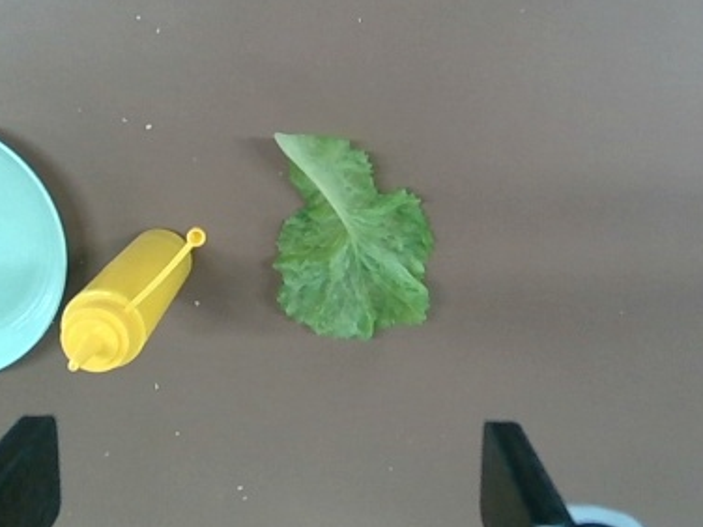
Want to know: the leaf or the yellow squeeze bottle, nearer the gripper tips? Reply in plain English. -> Between the yellow squeeze bottle and the leaf, the end-of-arm tool is nearest to the yellow squeeze bottle.
